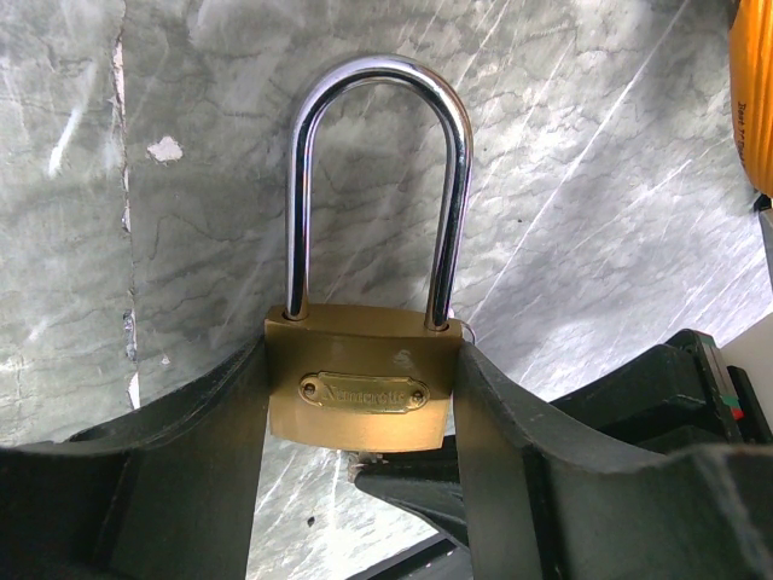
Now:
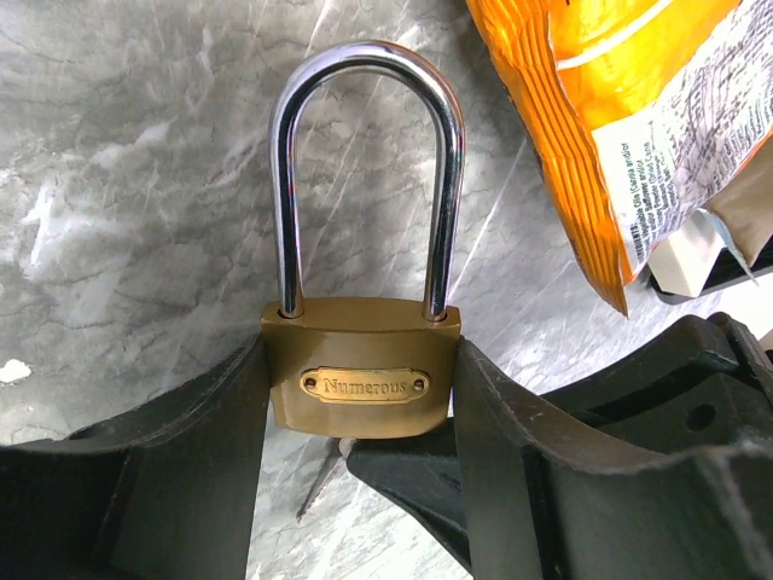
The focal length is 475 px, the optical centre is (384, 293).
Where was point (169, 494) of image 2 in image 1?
on the gripper
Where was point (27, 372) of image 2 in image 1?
[179, 154]
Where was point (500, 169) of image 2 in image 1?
[656, 27]
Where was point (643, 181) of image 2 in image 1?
out of view
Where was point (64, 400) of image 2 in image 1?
[207, 195]
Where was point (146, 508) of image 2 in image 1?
on the gripper
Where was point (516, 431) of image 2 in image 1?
on the gripper
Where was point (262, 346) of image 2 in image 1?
on the gripper
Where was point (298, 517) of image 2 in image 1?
hidden
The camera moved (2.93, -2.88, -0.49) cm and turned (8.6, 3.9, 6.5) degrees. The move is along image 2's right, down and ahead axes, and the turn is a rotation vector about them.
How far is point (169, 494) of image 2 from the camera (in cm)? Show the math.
Same point in image 1: it moves with the camera, so can't triangulate
Estimated depth ≈ 7.3 cm
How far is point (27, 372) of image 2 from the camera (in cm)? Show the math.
Same point in image 1: (179, 154)
Lens distortion: small
With the camera's turn undone = (179, 154) rotated by (-8.6, -3.9, -6.5) degrees = (135, 251)
Parallax in y = 251 − 372 = -121 px
Pixels from centre = 251 − 293 = -42 px
Depth = (focal length × move down − pixels from centre × move ahead) ÷ parallax = (475 × (-2.88) − (-42) × (-0.49)) ÷ (-121) = (-1368 − 20.58) ÷ (-121) = -1388.58 ÷ (-121) = 11.5 cm
